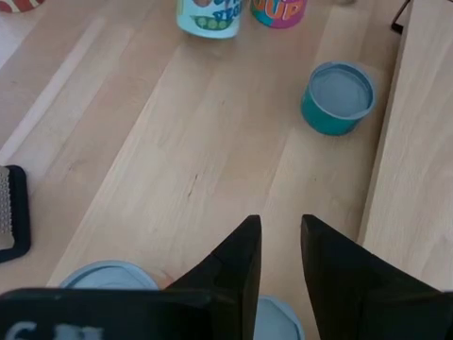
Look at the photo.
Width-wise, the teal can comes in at 7 cm.
